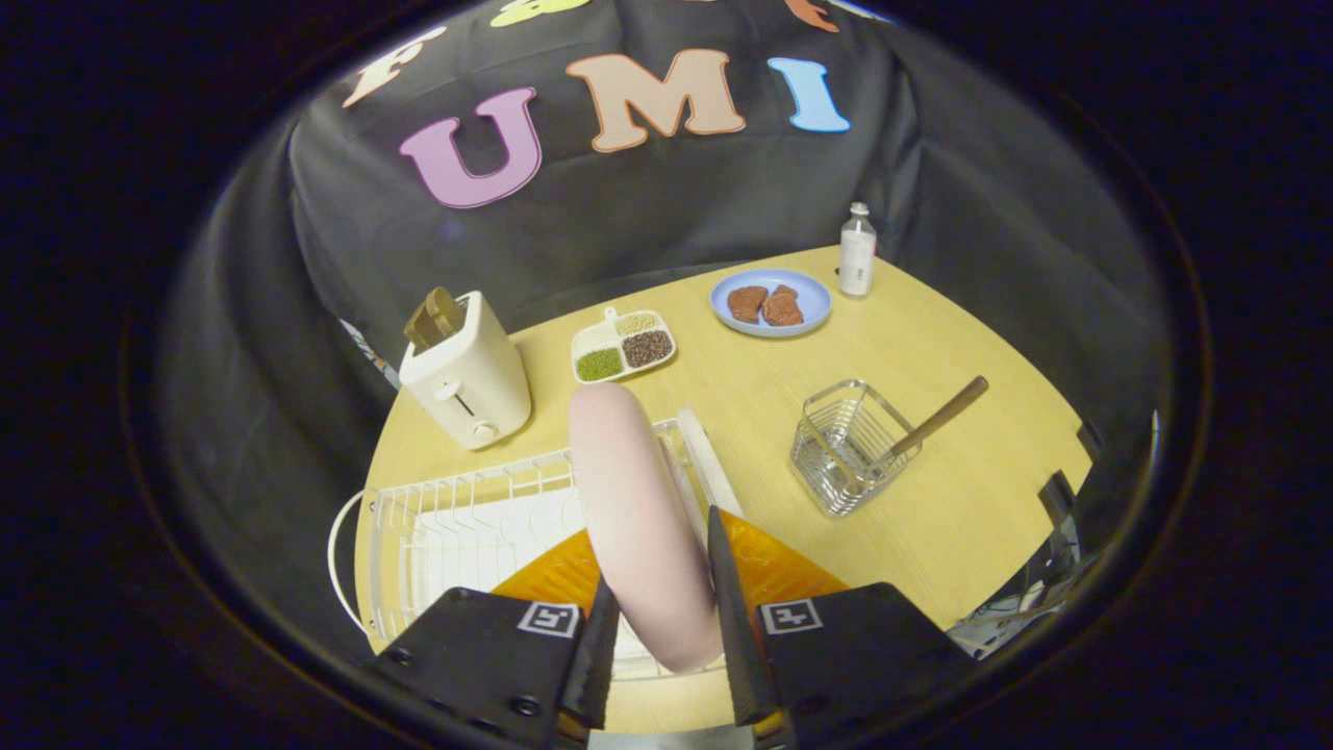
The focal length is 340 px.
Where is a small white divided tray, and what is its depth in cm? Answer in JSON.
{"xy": [623, 346], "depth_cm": 53.6}
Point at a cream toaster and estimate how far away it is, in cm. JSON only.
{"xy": [466, 380], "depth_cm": 35.2}
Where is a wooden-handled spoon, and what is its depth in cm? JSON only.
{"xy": [937, 418], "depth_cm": 20.6}
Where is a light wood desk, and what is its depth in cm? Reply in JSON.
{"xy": [937, 521], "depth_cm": 24.6}
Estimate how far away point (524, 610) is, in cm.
6.2
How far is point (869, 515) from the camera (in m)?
0.280
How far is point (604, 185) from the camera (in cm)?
58.3
